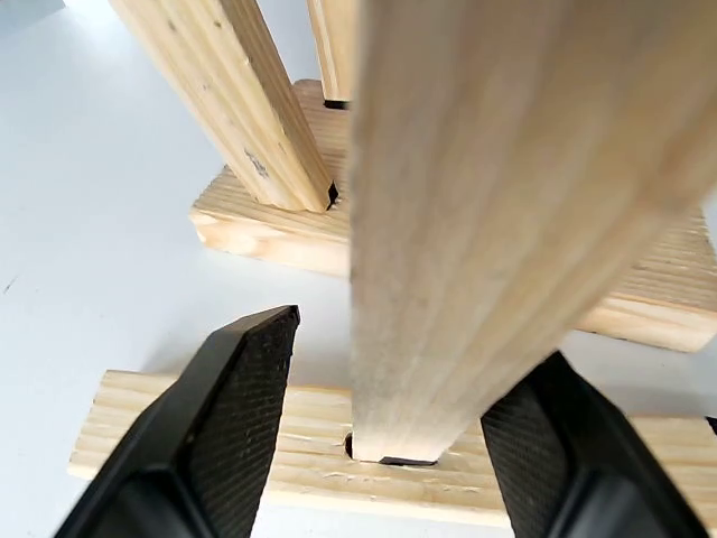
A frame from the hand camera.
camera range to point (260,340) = 7.4 cm
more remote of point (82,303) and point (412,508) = Point (82,303)
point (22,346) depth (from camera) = 15.3 cm
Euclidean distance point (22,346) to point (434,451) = 18.6 cm
